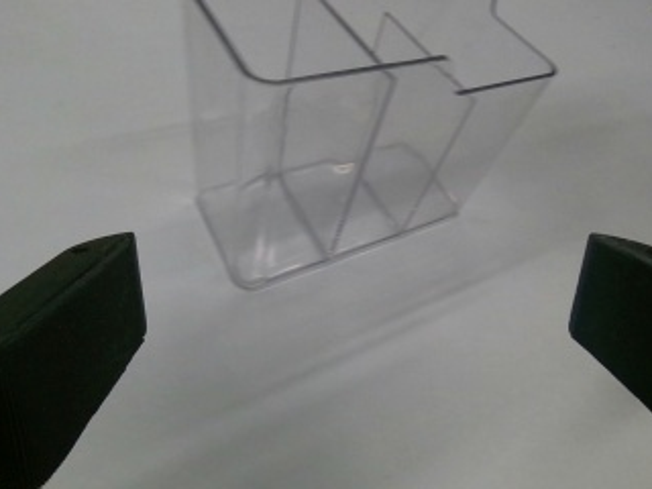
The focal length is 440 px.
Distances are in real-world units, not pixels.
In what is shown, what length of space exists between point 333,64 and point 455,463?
15.6cm

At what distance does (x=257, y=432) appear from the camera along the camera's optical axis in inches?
6.17

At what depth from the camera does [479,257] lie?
8.79 inches

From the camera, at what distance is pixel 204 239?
0.199 m

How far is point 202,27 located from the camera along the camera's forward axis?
125 millimetres

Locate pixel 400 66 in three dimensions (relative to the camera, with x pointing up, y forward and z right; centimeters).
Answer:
(5.0, 12.2, 2.1)

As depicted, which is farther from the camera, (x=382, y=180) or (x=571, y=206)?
(x=571, y=206)

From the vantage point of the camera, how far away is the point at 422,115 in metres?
0.146

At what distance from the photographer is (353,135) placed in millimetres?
137

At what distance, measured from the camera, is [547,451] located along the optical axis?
0.172 m

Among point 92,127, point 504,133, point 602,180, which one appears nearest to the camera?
point 504,133

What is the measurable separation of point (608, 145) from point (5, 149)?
363 millimetres

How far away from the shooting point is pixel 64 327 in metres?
0.065

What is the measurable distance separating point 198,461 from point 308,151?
0.356 ft

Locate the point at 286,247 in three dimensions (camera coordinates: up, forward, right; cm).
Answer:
(-0.1, 17.6, -1.6)

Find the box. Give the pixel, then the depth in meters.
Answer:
[345,153], 0.142 meters

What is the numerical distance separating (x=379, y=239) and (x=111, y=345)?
0.497 ft

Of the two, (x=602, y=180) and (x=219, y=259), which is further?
(x=602, y=180)
